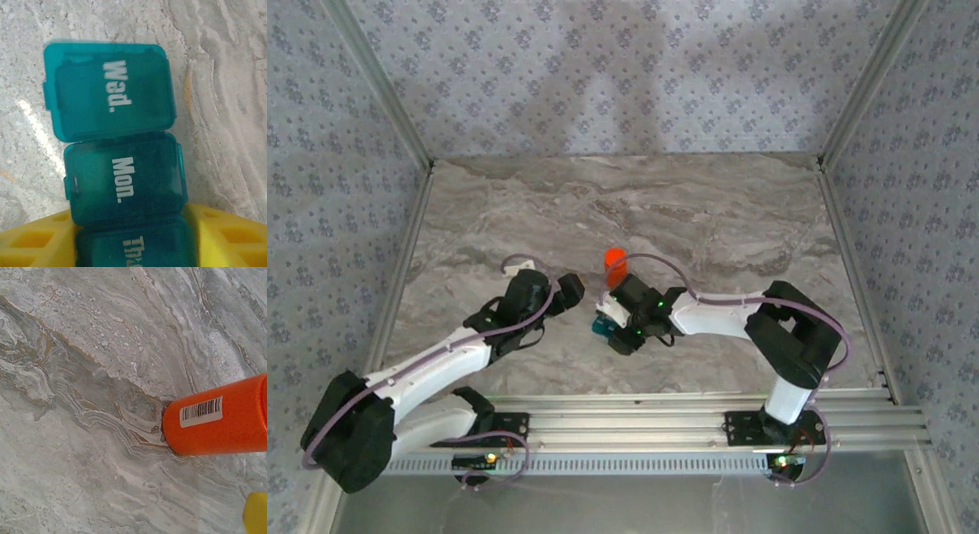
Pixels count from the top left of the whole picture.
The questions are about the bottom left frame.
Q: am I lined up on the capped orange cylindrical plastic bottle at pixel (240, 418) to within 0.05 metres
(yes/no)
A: no
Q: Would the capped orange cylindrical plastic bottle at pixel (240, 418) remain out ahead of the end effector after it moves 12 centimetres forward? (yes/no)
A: no
